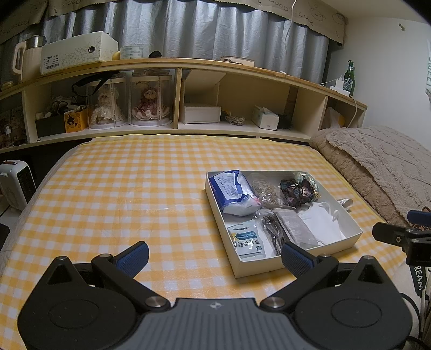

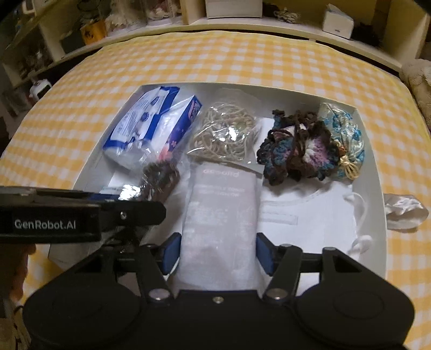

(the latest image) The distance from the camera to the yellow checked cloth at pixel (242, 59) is 35 centimetres.
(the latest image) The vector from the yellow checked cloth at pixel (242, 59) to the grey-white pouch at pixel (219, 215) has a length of 35 centimetres.
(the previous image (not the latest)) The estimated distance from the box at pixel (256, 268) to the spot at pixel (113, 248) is 26 centimetres.
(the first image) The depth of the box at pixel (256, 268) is 31 centimetres.
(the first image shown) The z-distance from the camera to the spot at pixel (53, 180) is 42 centimetres.
